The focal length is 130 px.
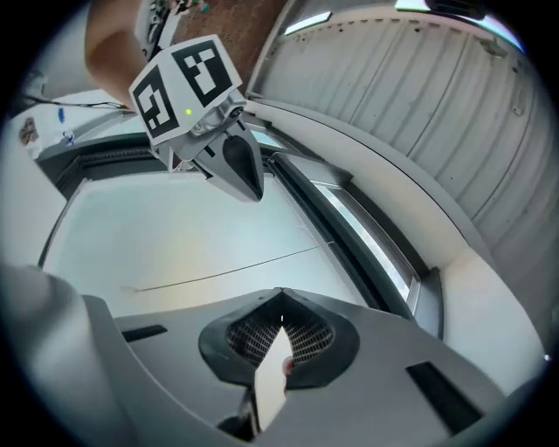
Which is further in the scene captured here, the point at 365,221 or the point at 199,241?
the point at 365,221

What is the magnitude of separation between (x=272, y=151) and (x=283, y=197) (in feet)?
0.72

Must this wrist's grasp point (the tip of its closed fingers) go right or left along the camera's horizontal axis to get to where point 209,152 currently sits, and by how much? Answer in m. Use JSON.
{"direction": "left", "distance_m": 0.064}

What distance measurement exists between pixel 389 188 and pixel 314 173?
0.56 metres

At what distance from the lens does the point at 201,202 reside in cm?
31.9

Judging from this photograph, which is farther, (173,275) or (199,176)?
(199,176)

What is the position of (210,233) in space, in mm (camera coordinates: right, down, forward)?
(-159, 21, 273)

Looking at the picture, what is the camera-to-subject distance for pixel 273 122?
180.2cm

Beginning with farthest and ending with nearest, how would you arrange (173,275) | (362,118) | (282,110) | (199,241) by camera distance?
1. (282,110)
2. (362,118)
3. (199,241)
4. (173,275)

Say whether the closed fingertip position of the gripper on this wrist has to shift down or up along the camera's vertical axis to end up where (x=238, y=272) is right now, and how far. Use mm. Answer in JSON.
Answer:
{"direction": "down", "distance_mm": 43}

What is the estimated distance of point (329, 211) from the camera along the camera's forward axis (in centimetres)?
34.1

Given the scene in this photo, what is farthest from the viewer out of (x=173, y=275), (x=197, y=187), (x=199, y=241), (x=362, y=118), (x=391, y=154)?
(x=362, y=118)

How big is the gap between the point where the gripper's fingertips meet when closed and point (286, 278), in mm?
181

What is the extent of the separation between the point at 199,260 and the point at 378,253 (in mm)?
725

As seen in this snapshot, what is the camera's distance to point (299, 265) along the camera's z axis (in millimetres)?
311

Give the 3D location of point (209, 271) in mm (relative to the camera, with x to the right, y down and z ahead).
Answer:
(-136, 88, 220)

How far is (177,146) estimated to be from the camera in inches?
3.37

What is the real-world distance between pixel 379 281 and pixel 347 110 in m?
1.76

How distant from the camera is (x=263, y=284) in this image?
24.6cm

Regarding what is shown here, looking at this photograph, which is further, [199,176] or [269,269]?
[199,176]

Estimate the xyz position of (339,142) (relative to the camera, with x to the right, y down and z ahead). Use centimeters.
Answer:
(50.7, -71.9, 100.5)

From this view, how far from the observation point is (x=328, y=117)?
112.9 cm

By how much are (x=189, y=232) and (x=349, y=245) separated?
0.36 metres

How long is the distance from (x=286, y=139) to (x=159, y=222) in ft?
5.90

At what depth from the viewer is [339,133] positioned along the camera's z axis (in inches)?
38.78

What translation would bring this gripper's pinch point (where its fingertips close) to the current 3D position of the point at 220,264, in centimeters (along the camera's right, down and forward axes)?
(-11.3, 2.6, 13.2)

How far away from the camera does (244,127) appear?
0.15 m
